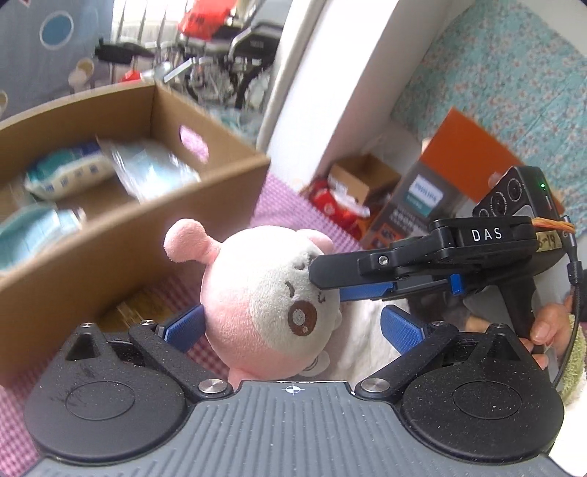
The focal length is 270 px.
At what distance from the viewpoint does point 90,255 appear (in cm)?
16.0

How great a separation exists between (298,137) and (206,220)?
952 millimetres

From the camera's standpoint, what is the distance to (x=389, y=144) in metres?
1.336

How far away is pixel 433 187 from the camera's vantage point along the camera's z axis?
0.735 metres

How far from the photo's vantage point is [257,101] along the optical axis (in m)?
1.274

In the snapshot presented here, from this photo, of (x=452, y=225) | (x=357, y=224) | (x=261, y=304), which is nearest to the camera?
(x=452, y=225)

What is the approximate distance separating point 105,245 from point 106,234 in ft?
0.033

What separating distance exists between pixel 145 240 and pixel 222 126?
0.597ft

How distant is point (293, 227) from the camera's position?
1.339 feet

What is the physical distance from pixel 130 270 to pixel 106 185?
0.637 ft

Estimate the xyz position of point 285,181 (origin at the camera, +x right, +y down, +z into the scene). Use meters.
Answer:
(-0.045, -0.283, 1.253)

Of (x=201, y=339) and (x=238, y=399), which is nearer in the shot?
(x=238, y=399)

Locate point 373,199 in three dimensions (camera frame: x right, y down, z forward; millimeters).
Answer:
(337, -186, 1152)

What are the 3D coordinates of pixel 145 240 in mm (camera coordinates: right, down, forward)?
(-125, -1, 207)

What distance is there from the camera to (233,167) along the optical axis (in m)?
0.251

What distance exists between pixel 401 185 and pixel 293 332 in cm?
76.3

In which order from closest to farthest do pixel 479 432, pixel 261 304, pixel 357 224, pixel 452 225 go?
pixel 479 432 < pixel 452 225 < pixel 261 304 < pixel 357 224

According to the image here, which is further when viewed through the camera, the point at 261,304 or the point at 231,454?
the point at 261,304

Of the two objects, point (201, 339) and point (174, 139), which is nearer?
point (201, 339)

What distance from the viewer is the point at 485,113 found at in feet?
3.226

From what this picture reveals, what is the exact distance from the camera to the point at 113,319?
0.200 meters

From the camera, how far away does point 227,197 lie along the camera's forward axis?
26.7cm

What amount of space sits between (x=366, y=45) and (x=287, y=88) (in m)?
0.403
